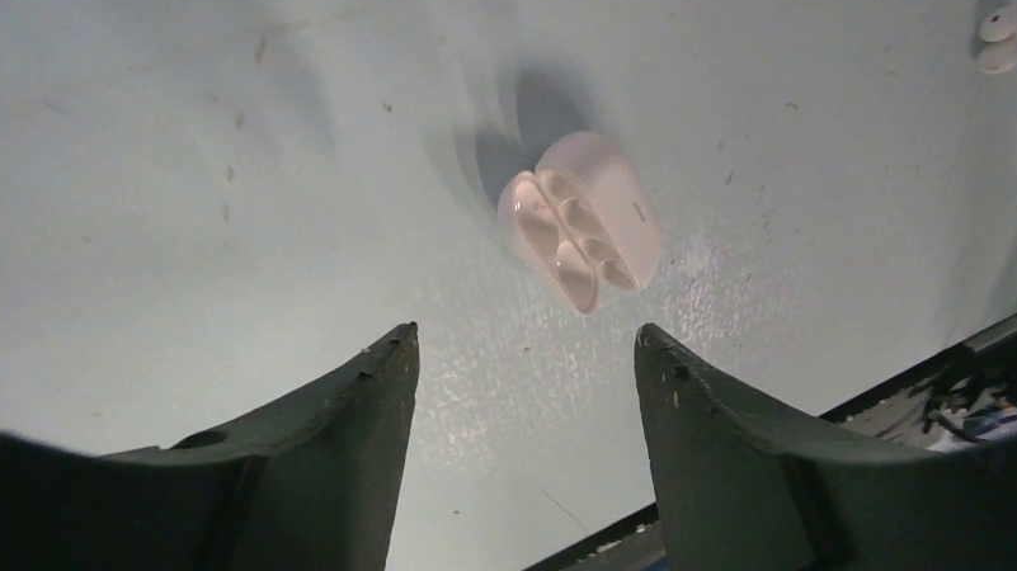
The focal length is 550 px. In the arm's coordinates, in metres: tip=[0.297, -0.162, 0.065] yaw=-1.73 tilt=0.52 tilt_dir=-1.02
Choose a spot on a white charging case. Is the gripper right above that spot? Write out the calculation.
White charging case: pixel (578, 222)
Going straight down, the gripper lands at: (465, 248)
Gap right in the image: about 0.038 m
Gap up in the image: about 0.007 m
Image right, in the arm's axes = (cos(yaw), sin(yaw)) = (cos(-1.73), sin(-1.73)) = (-0.159, -0.987)
Image up, in the arm's axes = (-sin(yaw), cos(yaw)) = (0.987, -0.159)
Move = gap right * image right + gap up * image up = 0.038 * (-0.159, -0.987) + 0.007 * (0.987, -0.159) = (0.001, -0.039) m
Target = tip + move = (0.297, -0.162) + (0.001, -0.039) = (0.298, -0.201) m
Length of the move = sqrt(0.001^2 + (-0.039)^2) = 0.039 m
Lined up (within 0.02 m)? 0.039 >= 0.02, so no
